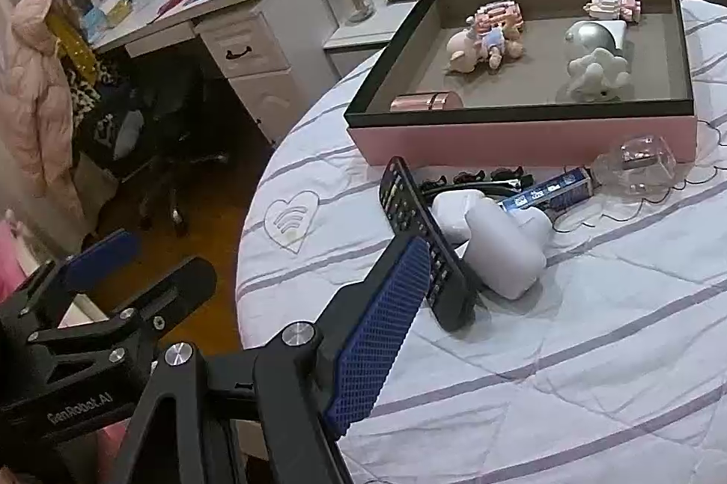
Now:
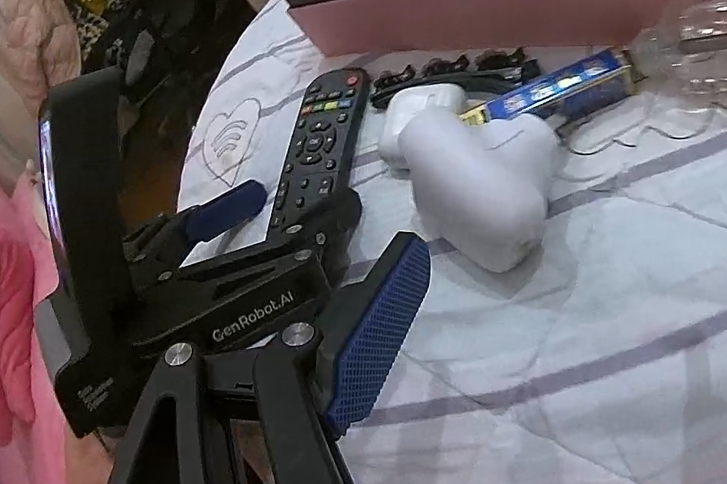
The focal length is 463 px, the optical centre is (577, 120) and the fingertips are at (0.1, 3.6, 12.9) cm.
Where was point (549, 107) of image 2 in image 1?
[542, 203]
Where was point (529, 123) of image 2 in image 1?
[536, 212]
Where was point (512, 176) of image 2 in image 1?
[528, 243]
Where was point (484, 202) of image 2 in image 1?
[512, 254]
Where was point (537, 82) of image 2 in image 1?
[533, 188]
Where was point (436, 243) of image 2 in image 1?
[476, 286]
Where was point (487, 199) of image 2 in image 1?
[513, 252]
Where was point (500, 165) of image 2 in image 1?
[520, 234]
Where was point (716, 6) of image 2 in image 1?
[644, 140]
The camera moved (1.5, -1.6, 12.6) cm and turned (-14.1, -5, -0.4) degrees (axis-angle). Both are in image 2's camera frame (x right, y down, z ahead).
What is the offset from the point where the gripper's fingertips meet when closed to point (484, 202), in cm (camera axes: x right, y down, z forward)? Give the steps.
Same point in image 1: (512, 254)
Lens distortion: small
Without the rotation = (512, 254) rotated by (14.1, 5, 0.4) degrees = (554, 136)
Shift in x = 554 − 484 = 70 px
Pixels from centre = 554 − 577 = -23 px
Depth = (focal length × move right − pixels from centre × move ahead) ÷ shift = (463 × 1.5 − (-23) × 12.6) ÷ 70 = (694.5 − (-289.8)) ÷ 70 = 984.3 ÷ 70 = 14.1 cm
Right of the camera = (x − centre x) × depth ÷ focal length = (484 − 577) × 14.1 ÷ 463 = -2.8 cm
Down from the camera = (y − centre y) × depth ÷ focal length = (202 − 120) × 14.1 ÷ 463 = 2.5 cm
From the fingertips = (right, down, depth) − fingertips = (-2.8, 2.5, 14.1) − (0.1, 3.6, 12.9) = (-2.9, -1.1, 1.2) cm
Between the fingers? maybe
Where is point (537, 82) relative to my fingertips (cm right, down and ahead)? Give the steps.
Same point in image 1: (533, 188)
Lens distortion: small
Without the rotation = (533, 188) rotated by (14.1, 5, 0.4) degrees = (574, 73)
Shift in x = 574 − 537 = 37 px
Pixels from centre = 574 − 577 = -3 px
Depth = (focal length × move right − pixels from centre × move ahead) ÷ shift = (463 × 1.5 − (-3) × 12.6) ÷ 37 = (694.5 − (-37.8)) ÷ 37 = 732.3 ÷ 37 = 19.8 cm
Right of the camera = (x − centre x) × depth ÷ focal length = (537 − 577) × 19.8 ÷ 463 = -1.7 cm
Down from the camera = (y − centre y) × depth ÷ focal length = (82 − 120) × 19.8 ÷ 463 = -1.6 cm
From the fingertips = (right, down, depth) − fingertips = (-1.7, -1.6, 19.8) − (0.1, 3.6, 12.9) = (-1.8, -5.2, 6.9) cm
Between the fingers? no
